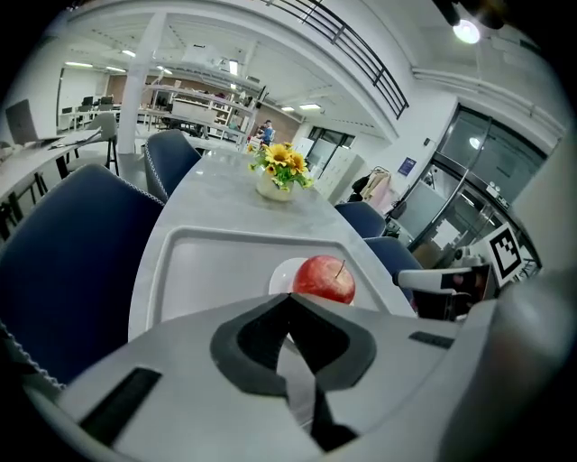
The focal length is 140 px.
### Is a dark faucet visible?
no

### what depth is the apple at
14.4 cm

